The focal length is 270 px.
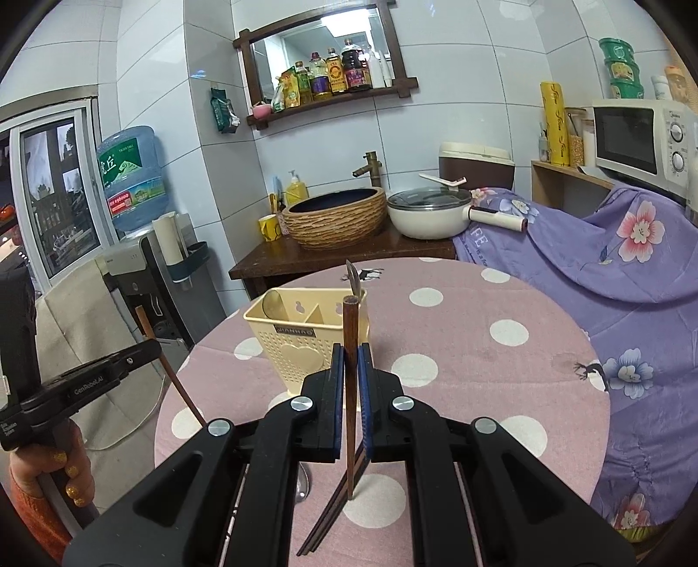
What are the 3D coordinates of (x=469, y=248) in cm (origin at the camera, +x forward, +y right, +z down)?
(74.4, 36.3, -9.9)

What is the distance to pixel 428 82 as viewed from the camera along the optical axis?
88.0 centimetres

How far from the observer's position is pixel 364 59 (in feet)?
2.630

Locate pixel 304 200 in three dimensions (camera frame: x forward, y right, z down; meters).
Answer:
(1.076, -0.182, -0.336)

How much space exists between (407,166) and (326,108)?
44.8 centimetres

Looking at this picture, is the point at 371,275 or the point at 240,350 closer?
the point at 240,350

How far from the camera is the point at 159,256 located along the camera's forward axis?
30.34 inches

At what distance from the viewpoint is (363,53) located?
79.0cm

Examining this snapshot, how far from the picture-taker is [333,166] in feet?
3.758

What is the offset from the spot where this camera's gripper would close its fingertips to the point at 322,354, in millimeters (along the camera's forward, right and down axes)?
(164, -30, 46)

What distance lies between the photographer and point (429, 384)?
35.0 centimetres

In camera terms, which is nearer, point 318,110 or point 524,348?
point 524,348

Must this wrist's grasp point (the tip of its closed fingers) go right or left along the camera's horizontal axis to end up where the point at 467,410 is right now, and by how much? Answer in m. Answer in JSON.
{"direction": "right", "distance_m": 0.153}

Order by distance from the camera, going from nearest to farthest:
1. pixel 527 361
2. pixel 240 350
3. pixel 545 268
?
pixel 527 361 → pixel 240 350 → pixel 545 268

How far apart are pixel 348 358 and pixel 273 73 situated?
1380 mm

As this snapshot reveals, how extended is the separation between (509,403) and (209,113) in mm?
1232

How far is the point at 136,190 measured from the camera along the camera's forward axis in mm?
692

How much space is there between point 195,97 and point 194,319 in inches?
34.40

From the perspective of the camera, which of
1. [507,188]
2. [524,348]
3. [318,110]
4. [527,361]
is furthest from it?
[318,110]

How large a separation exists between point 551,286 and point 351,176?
930 millimetres

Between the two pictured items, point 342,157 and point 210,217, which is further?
point 342,157

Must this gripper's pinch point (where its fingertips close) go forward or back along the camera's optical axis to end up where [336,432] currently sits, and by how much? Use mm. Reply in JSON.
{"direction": "back", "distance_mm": 60}

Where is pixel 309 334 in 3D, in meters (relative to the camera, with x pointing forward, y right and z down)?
(0.282, -0.042, 0.057)

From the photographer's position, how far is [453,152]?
2.762 ft

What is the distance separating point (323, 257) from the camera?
33.70 inches

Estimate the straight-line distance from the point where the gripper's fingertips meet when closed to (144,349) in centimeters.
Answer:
17.8

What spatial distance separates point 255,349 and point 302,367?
21.9 cm
